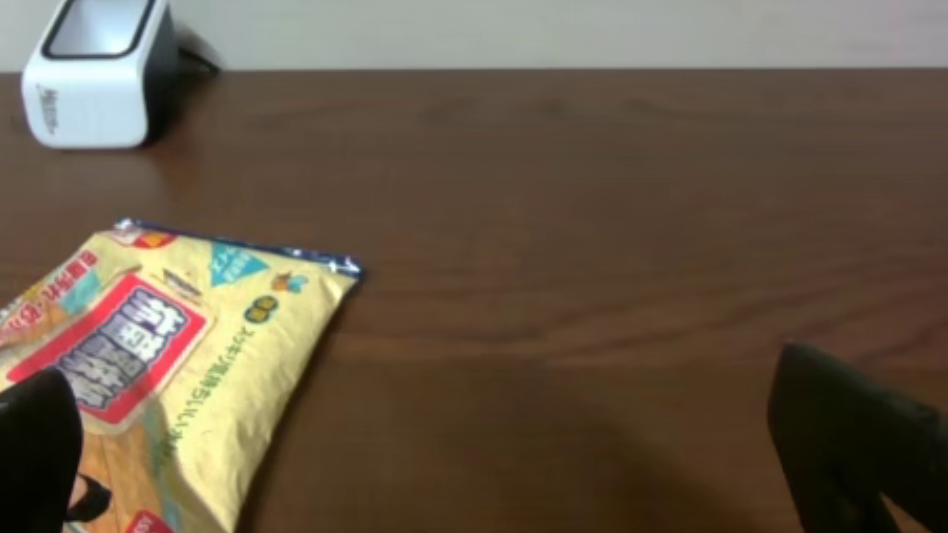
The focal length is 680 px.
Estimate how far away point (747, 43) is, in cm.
59.7
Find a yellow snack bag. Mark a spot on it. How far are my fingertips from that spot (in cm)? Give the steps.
Where the fingertips would meet: at (405, 421), depth ≈ 9.5 cm
Yellow snack bag: at (173, 320), depth ≈ 29.1 cm
Forward = object depth - fingertip depth = 29.1 - 9.5 = 19.6 cm
Right of the fingertips ≈ -10.0 cm
Down from the fingertips ≈ 2.9 cm
Total distance = √(forward² + right² + down²) = √(19.6² + (-10.0)² + 2.9²) = 22.2 cm
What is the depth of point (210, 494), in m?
0.232
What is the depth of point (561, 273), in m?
0.368
